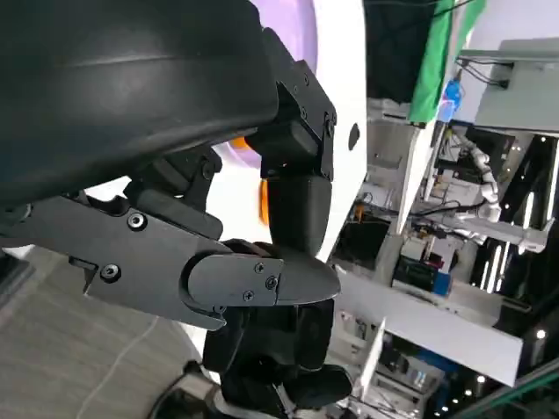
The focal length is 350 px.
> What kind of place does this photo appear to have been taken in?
An indoor robotics lab or workshop
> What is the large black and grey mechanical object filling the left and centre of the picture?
It is a robotic hand with jointed fingers.
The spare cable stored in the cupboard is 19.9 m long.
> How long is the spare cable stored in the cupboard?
19.9 m
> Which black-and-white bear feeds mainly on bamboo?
The giant panda
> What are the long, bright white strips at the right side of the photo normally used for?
They are lights, used to illuminate the room.
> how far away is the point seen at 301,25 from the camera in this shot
0.4 metres, roughly.
